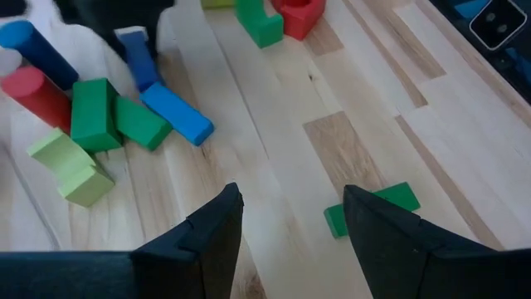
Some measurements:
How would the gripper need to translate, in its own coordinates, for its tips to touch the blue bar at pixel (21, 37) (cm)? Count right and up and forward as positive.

-21.8, 6.9, 14.6

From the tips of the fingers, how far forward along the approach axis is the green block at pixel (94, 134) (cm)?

11.8

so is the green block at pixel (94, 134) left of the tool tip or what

yes

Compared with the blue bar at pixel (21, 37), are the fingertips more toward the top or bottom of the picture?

bottom

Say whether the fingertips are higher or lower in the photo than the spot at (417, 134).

lower

